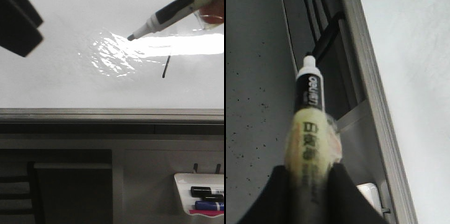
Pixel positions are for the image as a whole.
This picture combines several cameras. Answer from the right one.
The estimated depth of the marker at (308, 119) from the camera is 125 millimeters.
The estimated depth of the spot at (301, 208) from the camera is 93 millimeters.
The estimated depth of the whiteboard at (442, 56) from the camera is 293 millimeters.
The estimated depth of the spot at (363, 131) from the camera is 449 millimeters.
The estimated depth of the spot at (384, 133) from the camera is 315 millimeters.
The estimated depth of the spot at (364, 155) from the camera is 462 millimeters.
